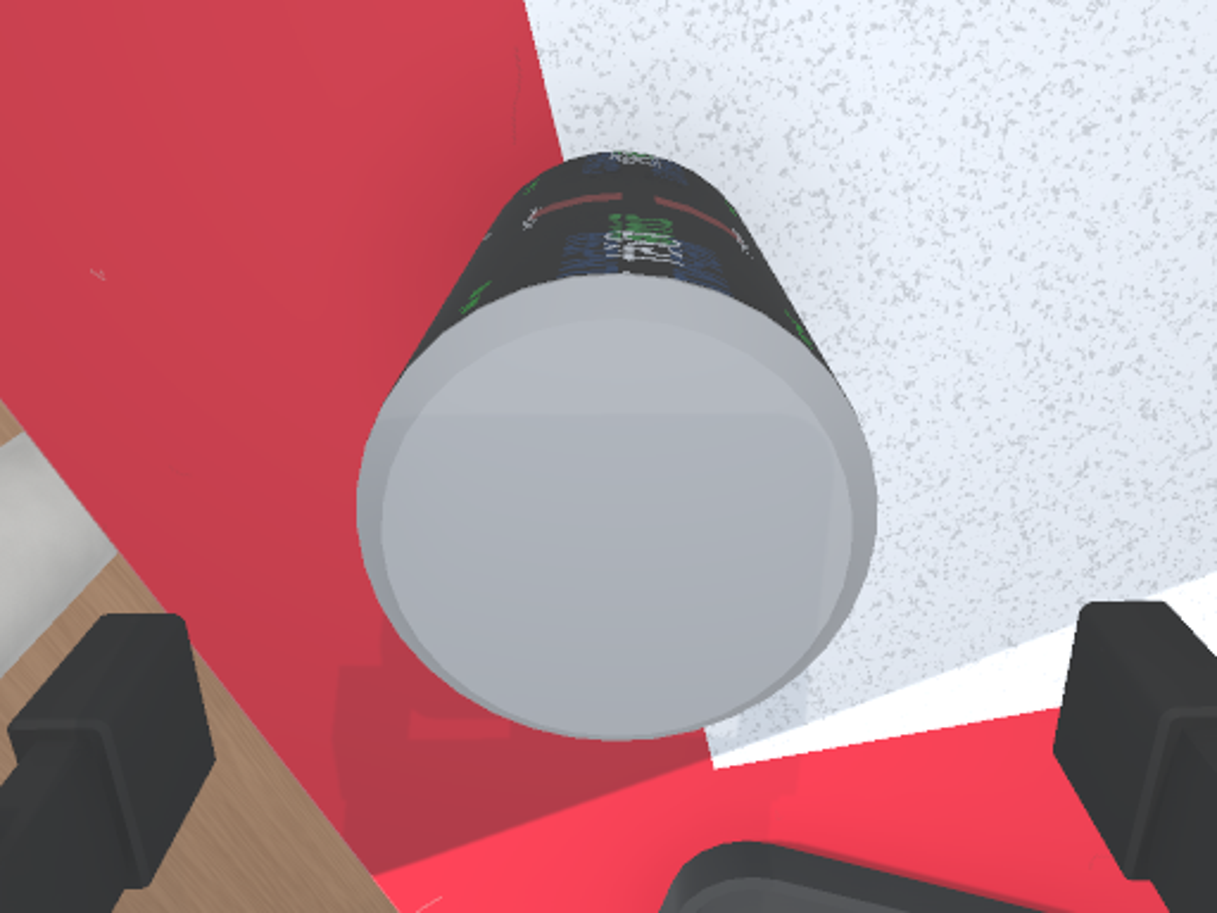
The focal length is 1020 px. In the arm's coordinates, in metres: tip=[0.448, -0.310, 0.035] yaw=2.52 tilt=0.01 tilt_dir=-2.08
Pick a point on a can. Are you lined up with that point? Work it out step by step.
Can: pixel (616, 467)
Spot straight below the gripper: (627, 506)
Gap right in the image ≈ -0.001 m
Gap up in the image ≈ 0.005 m
Image right, in the arm's axes = (cos(yaw), sin(yaw)) = (cos(2.52), sin(2.52)) = (-0.813, 0.582)
Image up, in the arm's axes = (-sin(yaw), cos(yaw)) = (-0.582, -0.813)
Move = gap right · image right + gap up · image up = -0.001 · (-0.813, 0.582) + 0.005 · (-0.582, -0.813) = (-0.002, -0.005) m
New position = tip + move = (0.448, -0.310) + (-0.002, -0.005) = (0.446, -0.315) m
Distance to move = √((-0.002)² + (-0.005)²) = 0.005 m
Lined up (within 0.02 m)? 0.005 < 0.02, so yes
